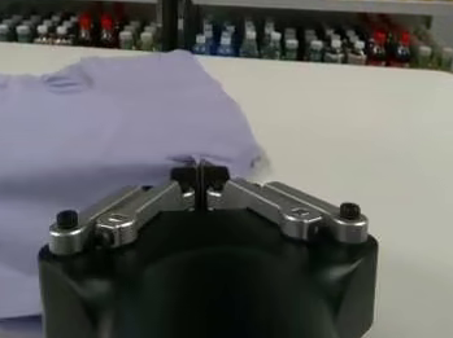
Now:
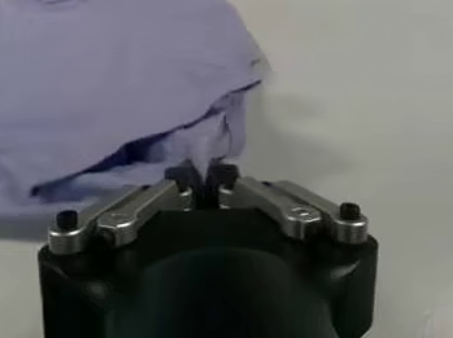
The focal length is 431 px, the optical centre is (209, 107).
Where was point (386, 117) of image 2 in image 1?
[441, 317]
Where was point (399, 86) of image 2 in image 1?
[452, 266]
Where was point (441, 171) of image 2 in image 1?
out of view
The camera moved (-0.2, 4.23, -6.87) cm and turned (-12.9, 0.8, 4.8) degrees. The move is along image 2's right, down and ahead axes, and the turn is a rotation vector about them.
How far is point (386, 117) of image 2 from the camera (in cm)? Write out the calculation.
In image 1: (441, 317)
Lens distortion: small
Corrected for the turn = (441, 317) rotated by (12.9, -0.8, -4.8) degrees = (428, 188)
Shift in y = 188 - 117 = 71 px
Pixels from centre = 188 - 107 = 81 px
Depth = (focal length * move down - pixels from centre * move ahead) / shift = (431 * 4.23 - 81 * (-6.87)) / 71 = (1823.13 - (-556.47)) / 71 = 2379.6 / 71 = 33.5 cm
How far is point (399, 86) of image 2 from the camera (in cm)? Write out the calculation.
In image 1: (452, 266)
Lens distortion: small
Corrected for the turn = (452, 266) rotated by (12.9, -0.8, -4.8) degrees = (440, 143)
Shift in y = 143 - 86 = 57 px
Pixels from centre = 143 - 107 = 36 px
Depth = (focal length * move down - pixels from centre * move ahead) / shift = (431 * 4.23 - 36 * (-6.87)) / 57 = (1823.13 - (-247.32)) / 57 = 2070.45 / 57 = 36.3 cm
